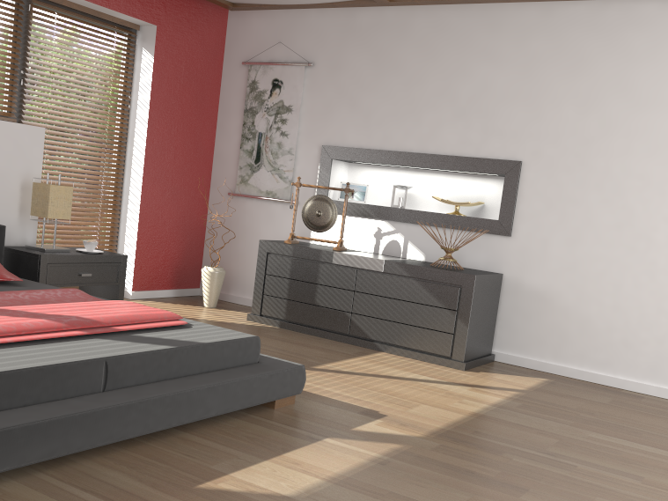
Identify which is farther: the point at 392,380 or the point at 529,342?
the point at 529,342

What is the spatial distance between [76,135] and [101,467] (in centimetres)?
369

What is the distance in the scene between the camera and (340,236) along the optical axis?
5698 millimetres

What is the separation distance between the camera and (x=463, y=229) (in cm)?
499

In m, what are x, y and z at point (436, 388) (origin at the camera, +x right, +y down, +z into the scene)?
(0.56, 0.76, 4.29)

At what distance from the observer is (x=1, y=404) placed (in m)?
2.41

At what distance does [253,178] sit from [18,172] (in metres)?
2.00

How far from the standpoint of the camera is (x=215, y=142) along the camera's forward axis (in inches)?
264

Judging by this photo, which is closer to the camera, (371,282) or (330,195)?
(371,282)

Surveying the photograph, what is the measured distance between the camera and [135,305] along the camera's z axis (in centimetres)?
365

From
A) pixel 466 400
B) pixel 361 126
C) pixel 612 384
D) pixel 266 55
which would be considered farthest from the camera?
pixel 266 55

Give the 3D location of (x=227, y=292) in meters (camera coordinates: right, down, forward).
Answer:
(-0.91, 0.36, 6.62)

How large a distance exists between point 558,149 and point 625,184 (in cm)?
49

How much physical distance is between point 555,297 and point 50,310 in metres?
3.27

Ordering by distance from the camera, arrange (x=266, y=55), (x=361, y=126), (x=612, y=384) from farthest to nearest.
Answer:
1. (x=266, y=55)
2. (x=361, y=126)
3. (x=612, y=384)

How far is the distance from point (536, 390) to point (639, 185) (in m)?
1.46

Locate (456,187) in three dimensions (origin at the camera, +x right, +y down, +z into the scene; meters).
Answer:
(0.91, -0.46, 5.81)

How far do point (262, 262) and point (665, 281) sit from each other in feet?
8.94

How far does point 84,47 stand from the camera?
5658 mm

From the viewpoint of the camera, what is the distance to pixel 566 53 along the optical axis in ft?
16.9

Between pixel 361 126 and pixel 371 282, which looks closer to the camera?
pixel 371 282

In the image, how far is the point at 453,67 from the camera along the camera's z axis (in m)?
5.57

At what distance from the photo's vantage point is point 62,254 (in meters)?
4.82
